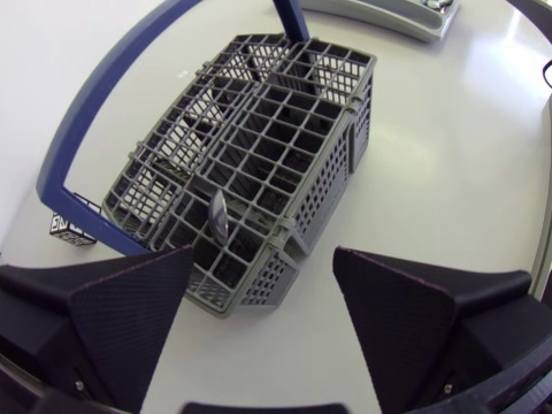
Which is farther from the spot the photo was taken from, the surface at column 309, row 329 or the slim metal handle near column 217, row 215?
the surface at column 309, row 329
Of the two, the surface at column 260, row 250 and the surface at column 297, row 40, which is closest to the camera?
the surface at column 260, row 250
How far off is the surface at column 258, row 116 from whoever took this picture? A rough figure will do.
7 inches
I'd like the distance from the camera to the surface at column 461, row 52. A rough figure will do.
12 inches
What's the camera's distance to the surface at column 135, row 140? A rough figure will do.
15 inches
